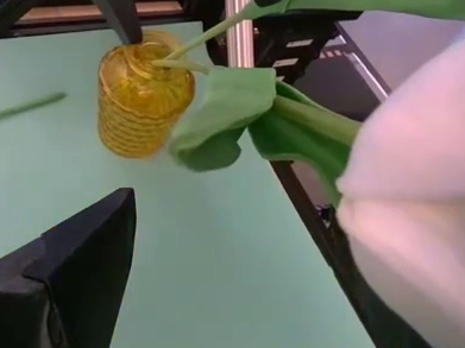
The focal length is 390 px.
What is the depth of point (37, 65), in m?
0.34
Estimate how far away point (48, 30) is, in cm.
35.4
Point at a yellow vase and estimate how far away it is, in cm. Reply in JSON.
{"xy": [139, 100], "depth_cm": 27.2}
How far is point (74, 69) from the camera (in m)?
0.35
